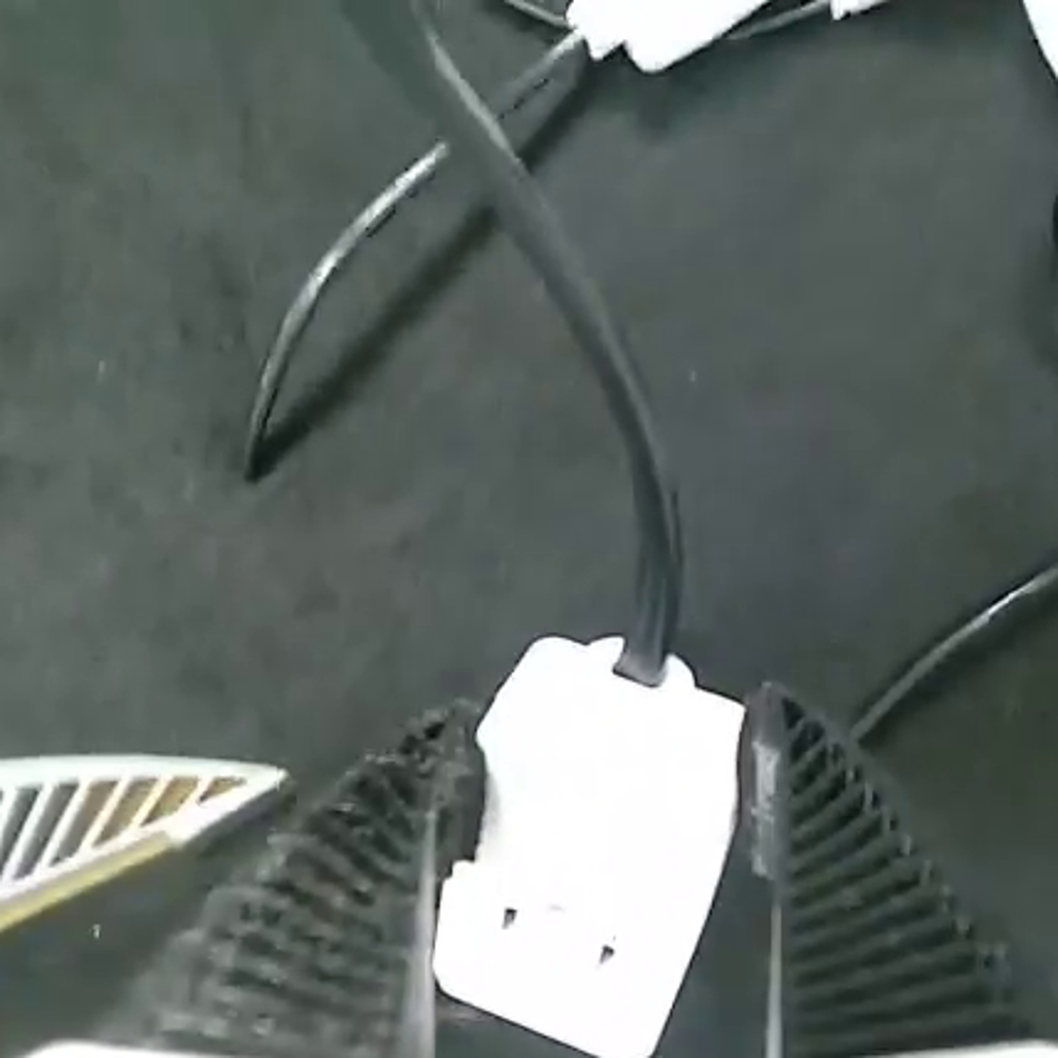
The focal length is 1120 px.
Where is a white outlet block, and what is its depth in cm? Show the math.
Position in the image: (587, 854)
Endpoints: (525, 1026), (638, 686)
Span in the image = sqrt((638 - 525)^2 + (1026 - 686)^2) = 358 px
Actual span ≈ 4.3 cm
Depth = focal length * actual span / span in the image = 1120 * 4.3 / 358 = 13.5 cm
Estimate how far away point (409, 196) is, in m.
0.249
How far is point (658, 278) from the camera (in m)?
0.252
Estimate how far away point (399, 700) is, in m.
0.260
